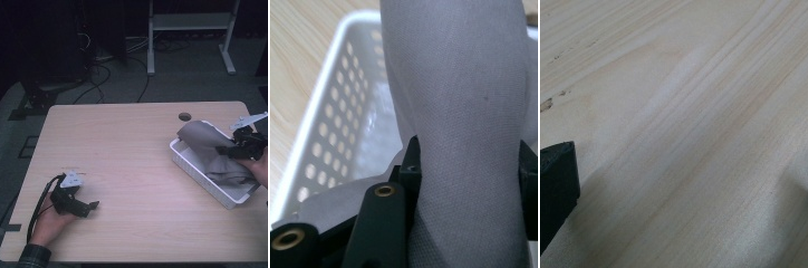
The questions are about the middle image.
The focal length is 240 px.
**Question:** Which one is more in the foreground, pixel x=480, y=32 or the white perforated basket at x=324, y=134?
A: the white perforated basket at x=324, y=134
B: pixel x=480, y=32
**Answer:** B

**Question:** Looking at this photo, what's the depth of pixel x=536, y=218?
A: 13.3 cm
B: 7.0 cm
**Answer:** B

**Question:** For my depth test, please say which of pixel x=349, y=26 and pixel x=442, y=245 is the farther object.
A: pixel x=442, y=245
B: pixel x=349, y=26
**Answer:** B

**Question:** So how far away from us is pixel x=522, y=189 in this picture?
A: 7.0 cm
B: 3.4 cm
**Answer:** A

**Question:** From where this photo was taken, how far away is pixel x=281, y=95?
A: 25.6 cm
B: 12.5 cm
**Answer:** A

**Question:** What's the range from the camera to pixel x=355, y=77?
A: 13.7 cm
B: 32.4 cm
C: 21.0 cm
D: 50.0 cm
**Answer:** C

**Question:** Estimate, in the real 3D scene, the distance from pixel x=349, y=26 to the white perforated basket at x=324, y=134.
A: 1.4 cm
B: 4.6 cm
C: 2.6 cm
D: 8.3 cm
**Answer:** D

